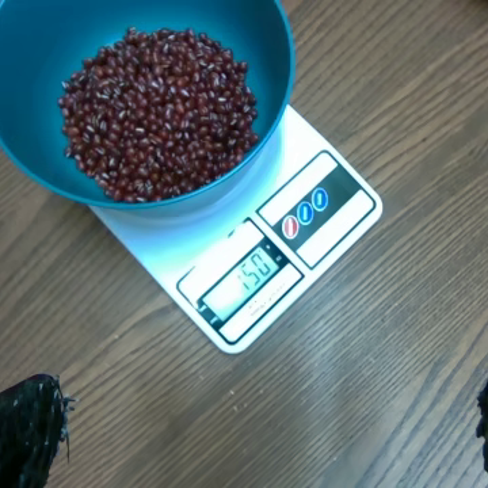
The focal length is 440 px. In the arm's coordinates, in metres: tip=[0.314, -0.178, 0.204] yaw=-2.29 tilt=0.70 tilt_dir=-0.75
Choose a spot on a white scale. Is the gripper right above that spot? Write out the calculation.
White scale: pixel (236, 256)
Going straight down, the gripper lands at: (268, 368)
Gap right in the image ≈ -0.023 m
Gap up in the image ≈ 0.073 m
Image right, in the arm's axes = (cos(yaw), sin(yaw)) = (cos(-2.29), sin(-2.29)) = (-0.659, -0.752)
Image up, in the arm's axes = (-sin(yaw), cos(yaw)) = (0.752, -0.659)
Move = gap right * image right + gap up * image up = -0.023 * (-0.659, -0.752) + 0.073 * (0.752, -0.659) = (0.070, -0.031) m
New position = tip + move = (0.314, -0.178) + (0.070, -0.031) = (0.384, -0.209) m
Distance to move = sqrt(0.070^2 + (-0.031)^2) = 0.077 m
Lined up (within 0.02 m)? 0.077 >= 0.02, so no
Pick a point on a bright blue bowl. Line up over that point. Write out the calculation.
Bright blue bowl: pixel (46, 33)
Going straight down, the gripper lands at: (268, 368)
Gap right in the image ≈ -0.139 m
Gap up in the image ≈ 0.198 m
Image right, in the arm's axes = (cos(yaw), sin(yaw)) = (cos(-2.29), sin(-2.29)) = (-0.659, -0.752)
Image up, in the arm's axes = (-sin(yaw), cos(yaw)) = (0.752, -0.659)
Move = gap right * image right + gap up * image up = -0.139 * (-0.659, -0.752) + 0.198 * (0.752, -0.659) = (0.240, -0.026) m
New position = tip + move = (0.314, -0.178) + (0.240, -0.026) = (0.554, -0.204) m
Distance to move = sqrt(0.240^2 + (-0.026)^2) = 0.241 m
Lined up before the move (within 0.02 m)? 0.241 >= 0.02, so no
